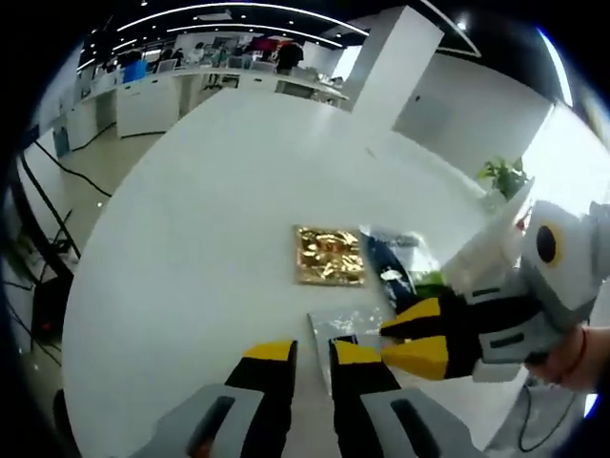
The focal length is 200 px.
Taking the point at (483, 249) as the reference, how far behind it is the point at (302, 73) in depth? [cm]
206.4 centimeters
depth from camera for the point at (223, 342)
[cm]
11.2 centimeters
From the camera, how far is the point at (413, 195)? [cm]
36.5 centimeters
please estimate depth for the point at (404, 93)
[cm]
187.1 centimeters
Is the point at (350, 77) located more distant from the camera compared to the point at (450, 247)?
yes
